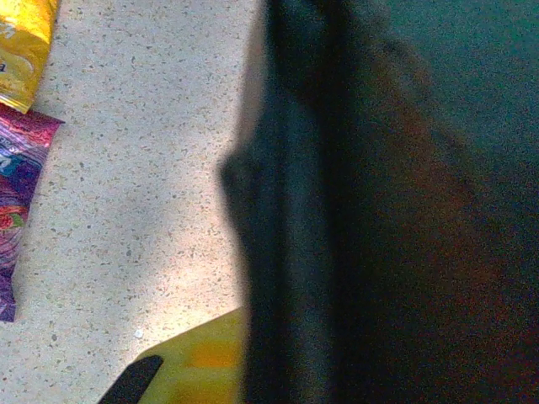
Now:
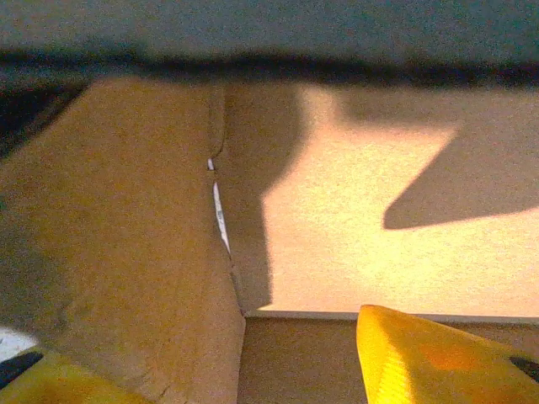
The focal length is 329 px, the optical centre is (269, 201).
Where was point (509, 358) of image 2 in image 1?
on the gripper
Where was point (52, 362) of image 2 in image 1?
on the gripper
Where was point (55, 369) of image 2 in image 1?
on the gripper
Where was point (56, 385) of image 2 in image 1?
on the gripper
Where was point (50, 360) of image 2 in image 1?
on the gripper
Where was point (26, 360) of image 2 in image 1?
on the gripper
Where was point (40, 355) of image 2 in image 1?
on the gripper
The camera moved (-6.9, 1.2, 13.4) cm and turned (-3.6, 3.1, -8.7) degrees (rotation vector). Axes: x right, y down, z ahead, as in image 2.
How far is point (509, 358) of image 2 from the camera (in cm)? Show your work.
Match in image 1: it moves with the camera, so can't triangulate
Depth by eye: about 6.2 cm
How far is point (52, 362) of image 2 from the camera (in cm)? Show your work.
Match in image 1: it moves with the camera, so can't triangulate
Depth by eye: about 6.0 cm
